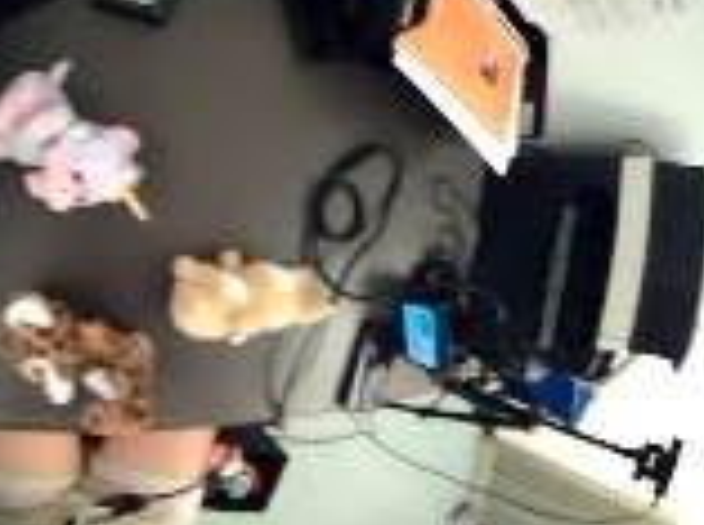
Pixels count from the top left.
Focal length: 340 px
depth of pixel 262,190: 0.378 m.
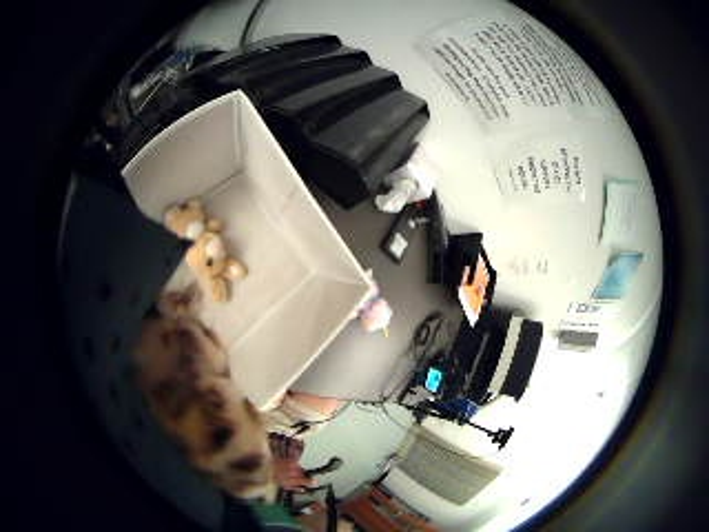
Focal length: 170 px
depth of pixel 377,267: 0.458 m.
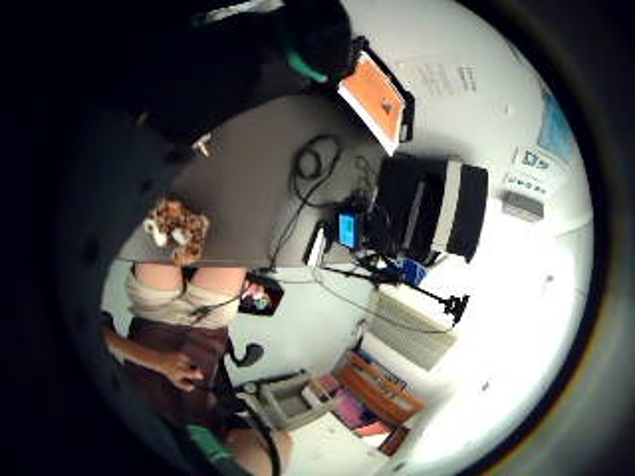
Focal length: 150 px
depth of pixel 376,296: 2.679 m.
